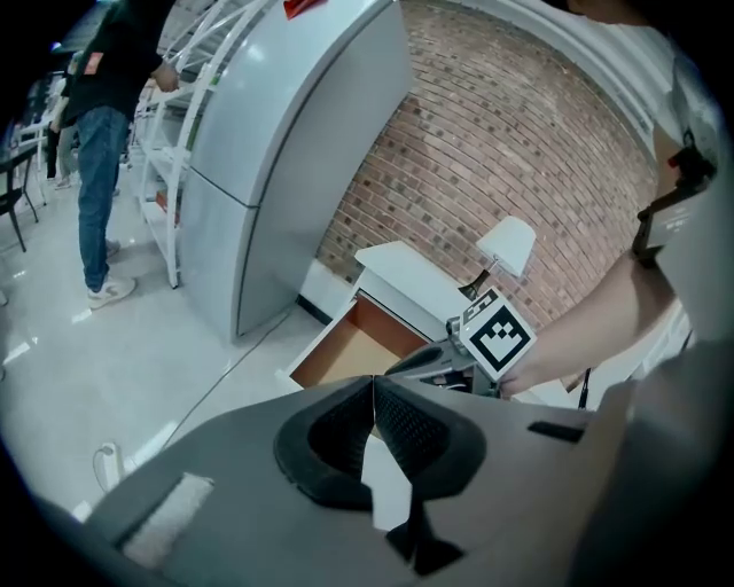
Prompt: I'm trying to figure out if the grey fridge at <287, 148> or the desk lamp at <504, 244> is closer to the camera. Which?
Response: The grey fridge

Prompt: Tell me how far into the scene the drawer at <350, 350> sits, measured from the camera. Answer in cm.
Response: 48.9 cm

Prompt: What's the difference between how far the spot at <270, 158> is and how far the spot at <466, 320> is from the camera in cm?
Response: 17.0 cm

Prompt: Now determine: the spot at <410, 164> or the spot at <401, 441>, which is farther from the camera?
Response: The spot at <410, 164>

